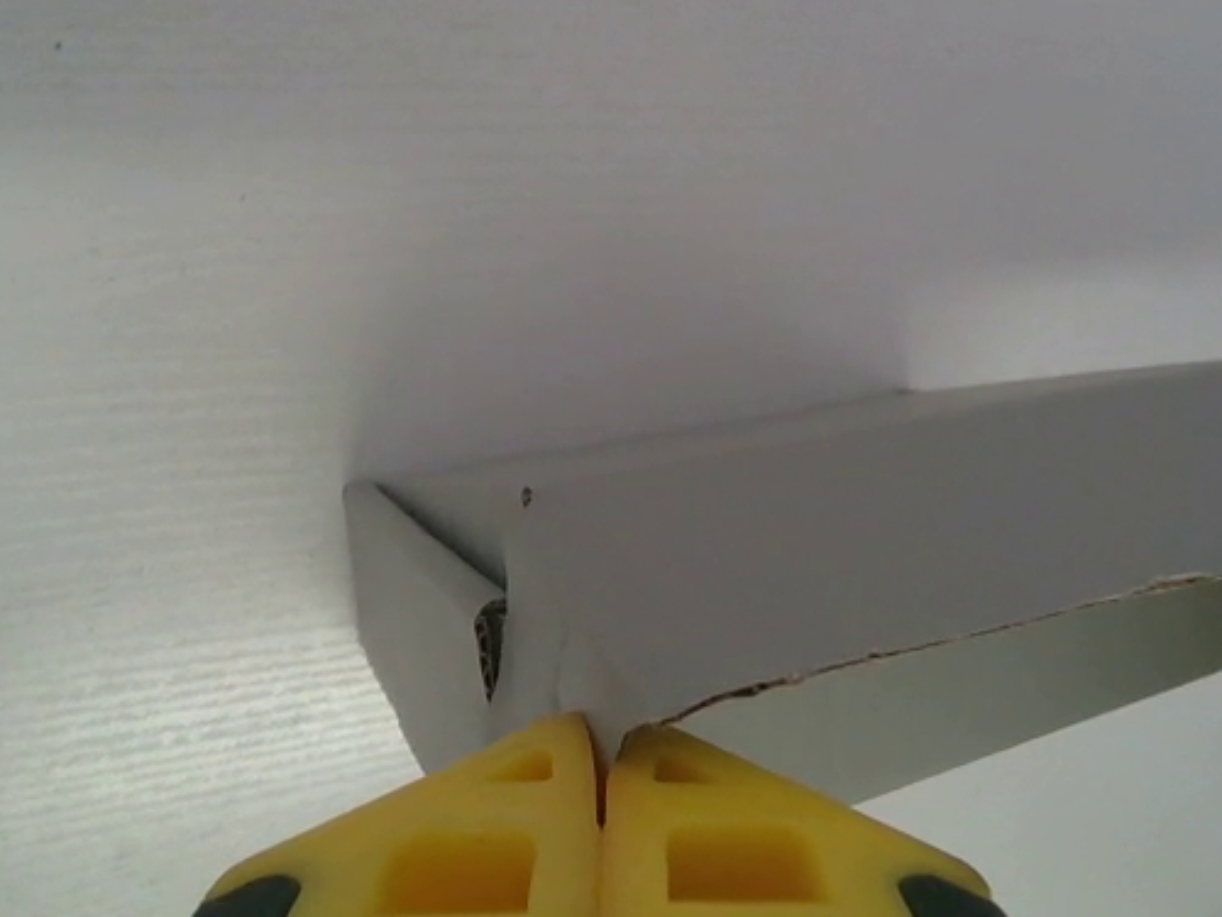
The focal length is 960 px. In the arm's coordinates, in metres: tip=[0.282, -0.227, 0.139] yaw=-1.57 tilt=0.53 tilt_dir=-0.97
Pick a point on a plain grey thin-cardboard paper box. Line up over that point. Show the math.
Plain grey thin-cardboard paper box: at (878, 590)
Where the gripper would land: (477, 661)
Gap right in the image: about 0.033 m
Gap up in the image: about 0.015 m
Image right, in the arm's axes = (cos(yaw), sin(yaw)) = (cos(-1.57), sin(-1.57)) = (0.001, -1.000)
Image up, in the arm's axes = (-sin(yaw), cos(yaw)) = (1.000, 0.001)
Move = gap right * image right + gap up * image up = 0.033 * (0.001, -1.000) + 0.015 * (1.000, 0.001) = (0.015, -0.033) m
Goal = tip + move = (0.282, -0.227) + (0.015, -0.033) = (0.297, -0.260) m
Distance to move = sqrt(0.015^2 + (-0.033)^2) = 0.036 m
Lined up before moving (within 0.02 m)? 0.036 >= 0.02, so no
